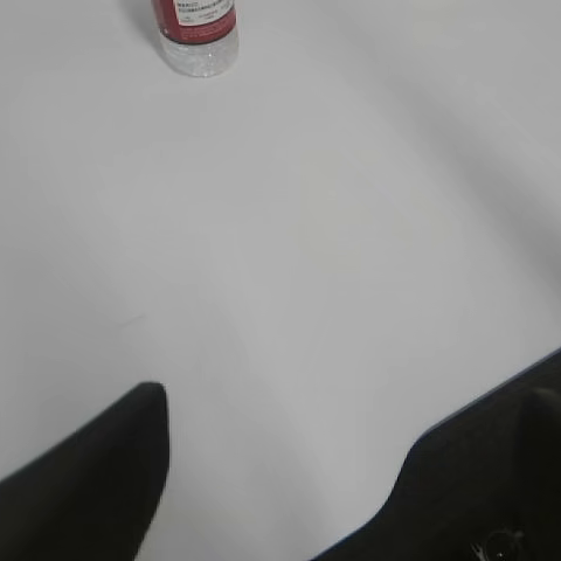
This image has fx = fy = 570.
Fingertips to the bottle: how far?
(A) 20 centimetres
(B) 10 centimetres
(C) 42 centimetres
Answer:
C
